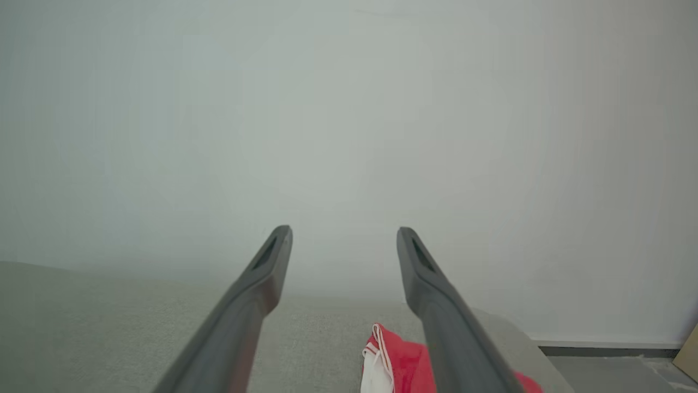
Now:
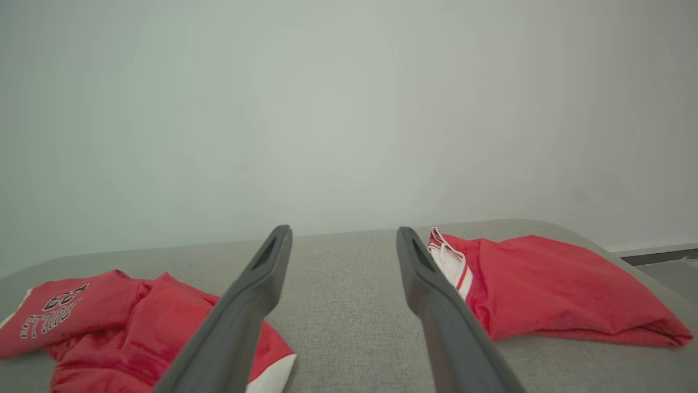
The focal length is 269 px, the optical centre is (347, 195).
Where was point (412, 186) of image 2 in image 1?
[376, 246]
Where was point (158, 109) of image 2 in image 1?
[119, 119]
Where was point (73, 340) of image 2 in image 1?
out of view
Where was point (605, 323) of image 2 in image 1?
out of view
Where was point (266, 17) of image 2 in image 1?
[251, 49]
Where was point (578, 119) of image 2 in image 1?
[552, 210]
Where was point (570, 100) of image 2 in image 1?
[547, 191]
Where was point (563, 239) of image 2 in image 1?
[510, 355]
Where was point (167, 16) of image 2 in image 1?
[146, 26]
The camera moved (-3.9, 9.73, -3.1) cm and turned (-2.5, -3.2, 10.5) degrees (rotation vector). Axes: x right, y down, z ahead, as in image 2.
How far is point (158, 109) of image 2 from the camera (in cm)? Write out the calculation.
In image 1: (119, 119)
Lens distortion: small
Without the rotation = (119, 119) rotated by (2.5, 3.2, -10.5) degrees = (131, 150)
Shift in y = 150 - 109 = 41 px
Pixels from centre = 150 - 195 = -45 px
Depth = (focal length × move down - pixels from centre × move ahead) / shift = (269 × 9.73 - (-45) × (-3.1)) / 41 = (2617.37 - 139.5) / 41 = 2477.87 / 41 = 60.4 cm
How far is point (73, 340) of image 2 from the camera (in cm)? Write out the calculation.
In image 1: out of view, so can't triangulate
Depth ≈ 23.2 cm
